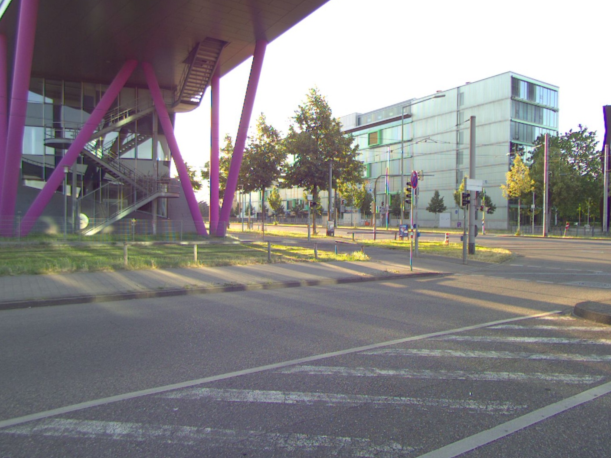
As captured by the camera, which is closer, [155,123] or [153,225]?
[153,225]

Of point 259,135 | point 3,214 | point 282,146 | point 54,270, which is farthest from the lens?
point 259,135

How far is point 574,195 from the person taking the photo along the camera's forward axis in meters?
67.3

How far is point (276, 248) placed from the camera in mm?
20902

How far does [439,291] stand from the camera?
32.2 feet

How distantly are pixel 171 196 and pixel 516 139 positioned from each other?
63.3 metres

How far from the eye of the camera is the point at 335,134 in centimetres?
3865

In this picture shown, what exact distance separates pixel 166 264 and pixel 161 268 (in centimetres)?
86

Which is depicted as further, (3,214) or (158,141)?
(158,141)

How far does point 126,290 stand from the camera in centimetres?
878

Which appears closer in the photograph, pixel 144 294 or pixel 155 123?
pixel 144 294

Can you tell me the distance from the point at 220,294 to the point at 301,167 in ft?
94.6

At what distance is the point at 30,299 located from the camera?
779cm

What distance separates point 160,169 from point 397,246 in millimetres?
21618

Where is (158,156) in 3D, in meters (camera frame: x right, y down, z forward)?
(-12.52, -5.90, 35.74)

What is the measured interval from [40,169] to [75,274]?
27101 millimetres

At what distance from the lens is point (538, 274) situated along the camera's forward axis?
1340cm

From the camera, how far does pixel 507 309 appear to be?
7762mm

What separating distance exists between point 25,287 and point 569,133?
77.4 metres

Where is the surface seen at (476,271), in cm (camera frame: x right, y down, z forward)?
(568, 135, 1449)

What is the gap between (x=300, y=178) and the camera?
4098cm

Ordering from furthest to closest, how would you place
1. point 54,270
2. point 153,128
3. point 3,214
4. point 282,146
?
1. point 282,146
2. point 153,128
3. point 3,214
4. point 54,270

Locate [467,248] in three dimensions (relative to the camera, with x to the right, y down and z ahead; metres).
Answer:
(7.84, 0.90, 21.08)
